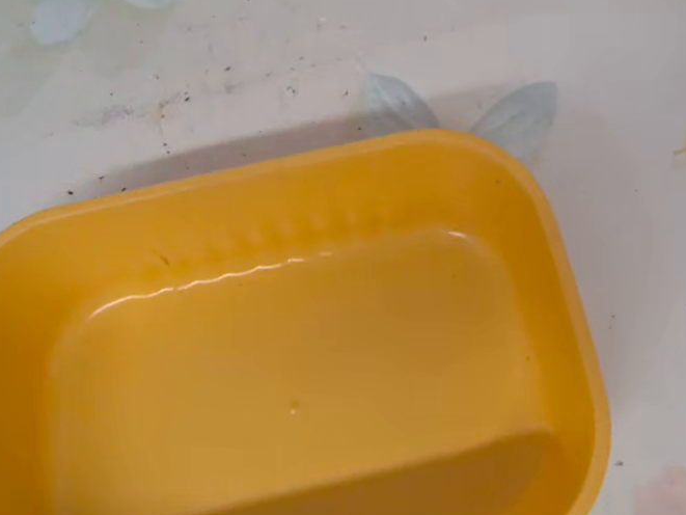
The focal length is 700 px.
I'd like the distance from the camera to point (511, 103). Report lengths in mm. 366 millimetres
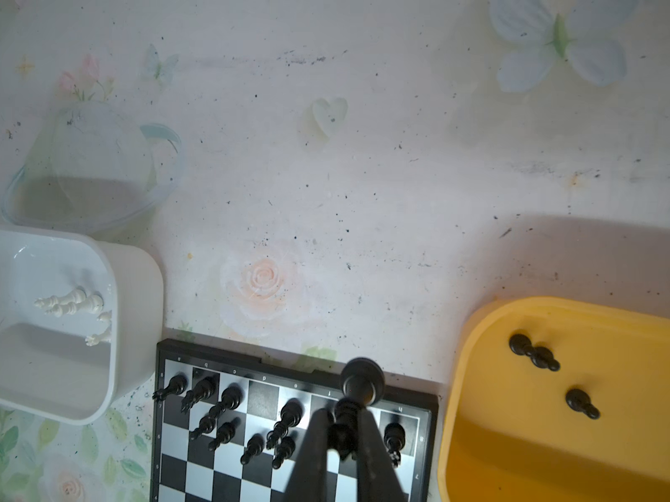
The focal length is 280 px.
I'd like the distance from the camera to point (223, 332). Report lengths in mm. 293 millimetres
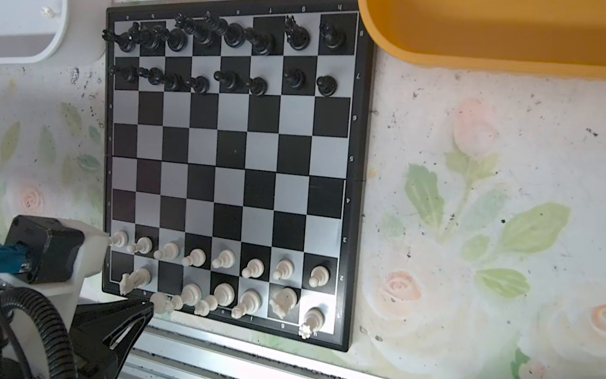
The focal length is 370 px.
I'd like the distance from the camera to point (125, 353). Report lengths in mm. 308 millimetres
